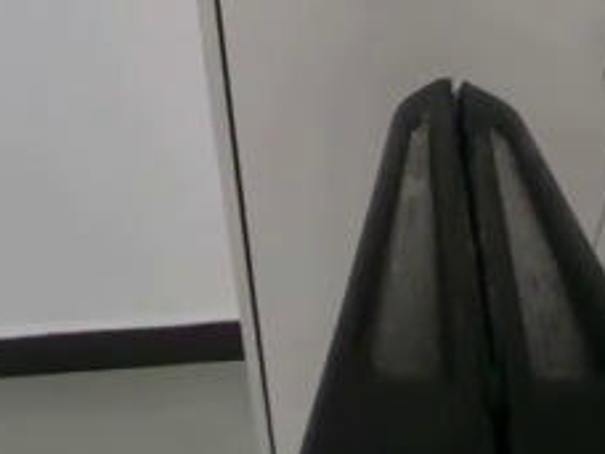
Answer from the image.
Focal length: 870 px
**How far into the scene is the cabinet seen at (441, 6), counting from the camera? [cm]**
43.8

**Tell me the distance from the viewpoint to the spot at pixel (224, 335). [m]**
1.053

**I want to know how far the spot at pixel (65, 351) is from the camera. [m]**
1.058

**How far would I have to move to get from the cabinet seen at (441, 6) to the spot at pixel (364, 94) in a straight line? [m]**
0.066

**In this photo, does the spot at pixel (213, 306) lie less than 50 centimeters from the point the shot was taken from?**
No

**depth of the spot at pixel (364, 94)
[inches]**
18.7

